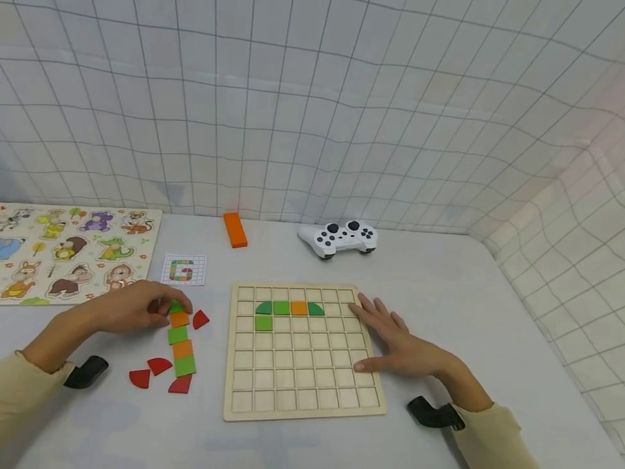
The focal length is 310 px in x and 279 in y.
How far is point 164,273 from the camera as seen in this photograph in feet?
1.66

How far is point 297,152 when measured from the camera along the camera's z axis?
0.53 meters

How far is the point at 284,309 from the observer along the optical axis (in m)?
0.51

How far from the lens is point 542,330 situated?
60.3 centimetres

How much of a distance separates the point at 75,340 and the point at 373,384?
389mm

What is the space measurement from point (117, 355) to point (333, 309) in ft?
1.08

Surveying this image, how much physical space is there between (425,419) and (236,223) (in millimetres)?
456

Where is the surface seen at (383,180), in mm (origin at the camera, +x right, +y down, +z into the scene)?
(135, -115, 610)

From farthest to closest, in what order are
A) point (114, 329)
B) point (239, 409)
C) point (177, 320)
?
point (177, 320) → point (239, 409) → point (114, 329)

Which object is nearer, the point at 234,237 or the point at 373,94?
the point at 373,94

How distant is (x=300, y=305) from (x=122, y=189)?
398 millimetres

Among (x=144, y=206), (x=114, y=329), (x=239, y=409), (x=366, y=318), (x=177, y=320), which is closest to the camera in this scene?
(x=114, y=329)

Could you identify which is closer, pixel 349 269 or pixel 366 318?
pixel 366 318

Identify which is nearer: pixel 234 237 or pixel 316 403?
pixel 316 403

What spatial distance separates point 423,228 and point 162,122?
579mm

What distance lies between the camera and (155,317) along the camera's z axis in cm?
41.2

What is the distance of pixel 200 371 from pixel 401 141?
506 mm

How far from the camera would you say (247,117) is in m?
0.47

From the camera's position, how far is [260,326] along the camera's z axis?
47.9cm

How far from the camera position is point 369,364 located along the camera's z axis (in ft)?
1.52

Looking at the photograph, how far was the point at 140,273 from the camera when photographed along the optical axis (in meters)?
0.49

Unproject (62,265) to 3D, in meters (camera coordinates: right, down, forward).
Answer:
(-0.397, 0.055, 0.468)

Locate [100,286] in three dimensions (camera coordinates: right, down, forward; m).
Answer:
(-0.329, 0.089, 0.462)
